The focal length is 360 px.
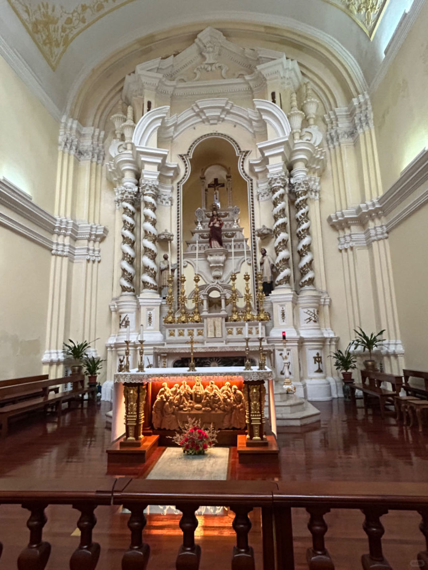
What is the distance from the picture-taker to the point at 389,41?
7.56 m

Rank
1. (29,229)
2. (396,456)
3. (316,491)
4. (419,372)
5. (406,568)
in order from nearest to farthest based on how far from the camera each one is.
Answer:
(316,491), (406,568), (396,456), (419,372), (29,229)

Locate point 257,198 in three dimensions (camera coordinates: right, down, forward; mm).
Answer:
(1214, -2395, 9969)

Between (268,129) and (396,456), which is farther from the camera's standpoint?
(268,129)

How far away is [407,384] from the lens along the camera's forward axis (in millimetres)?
6547

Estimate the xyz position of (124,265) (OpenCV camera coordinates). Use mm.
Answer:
(-2299, -508, 9211)

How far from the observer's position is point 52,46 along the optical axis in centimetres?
898

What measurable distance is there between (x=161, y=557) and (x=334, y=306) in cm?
796

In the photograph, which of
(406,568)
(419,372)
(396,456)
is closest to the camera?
(406,568)

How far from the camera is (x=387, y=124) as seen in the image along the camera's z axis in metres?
8.29

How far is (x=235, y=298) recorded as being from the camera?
8703mm

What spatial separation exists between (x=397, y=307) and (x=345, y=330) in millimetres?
1422

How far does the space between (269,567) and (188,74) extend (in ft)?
40.0

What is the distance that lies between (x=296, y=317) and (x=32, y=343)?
6.18 m

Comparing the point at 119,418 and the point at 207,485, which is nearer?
the point at 207,485

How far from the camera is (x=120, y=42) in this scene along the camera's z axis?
10289 mm

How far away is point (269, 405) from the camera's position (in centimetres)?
456

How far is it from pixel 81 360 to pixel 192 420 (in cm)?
532

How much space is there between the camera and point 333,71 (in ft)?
33.3

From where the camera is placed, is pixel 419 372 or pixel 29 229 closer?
pixel 419 372

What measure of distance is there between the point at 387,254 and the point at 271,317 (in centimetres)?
310

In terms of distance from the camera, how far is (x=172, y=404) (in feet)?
15.4

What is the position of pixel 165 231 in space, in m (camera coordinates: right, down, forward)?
(-1.33, -1.46, 9.77)
